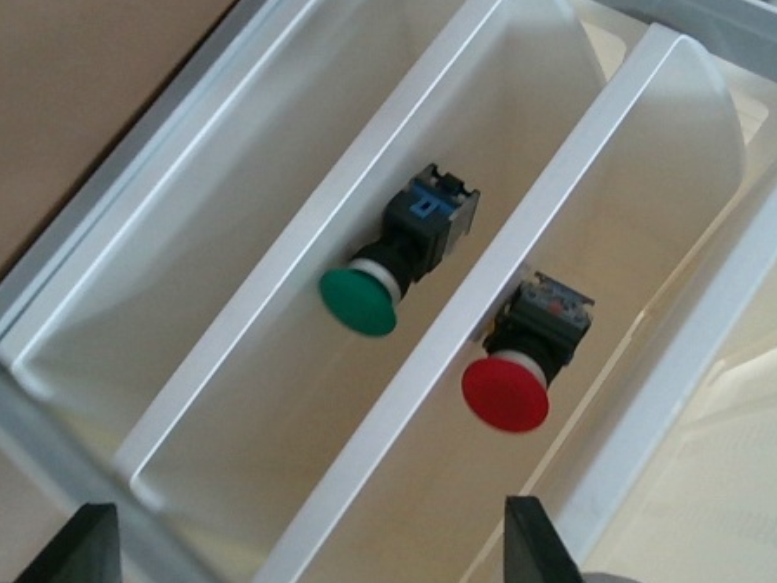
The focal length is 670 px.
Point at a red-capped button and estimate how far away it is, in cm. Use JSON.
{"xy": [509, 398], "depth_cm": 28.6}
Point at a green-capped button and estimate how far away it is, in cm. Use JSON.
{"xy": [358, 299], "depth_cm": 28.8}
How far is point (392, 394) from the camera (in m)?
0.223
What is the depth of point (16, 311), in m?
0.256
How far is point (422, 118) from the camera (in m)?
0.276
